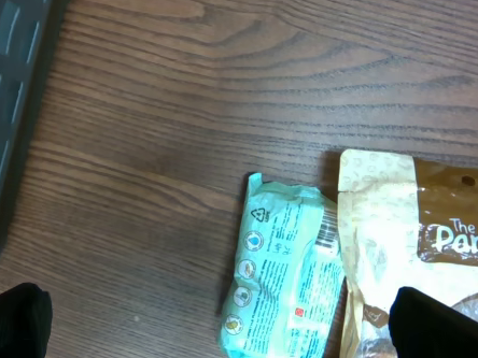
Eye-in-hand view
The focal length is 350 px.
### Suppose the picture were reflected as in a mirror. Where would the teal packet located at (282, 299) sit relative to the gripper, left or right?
Left

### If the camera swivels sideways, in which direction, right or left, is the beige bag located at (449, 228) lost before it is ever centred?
Left

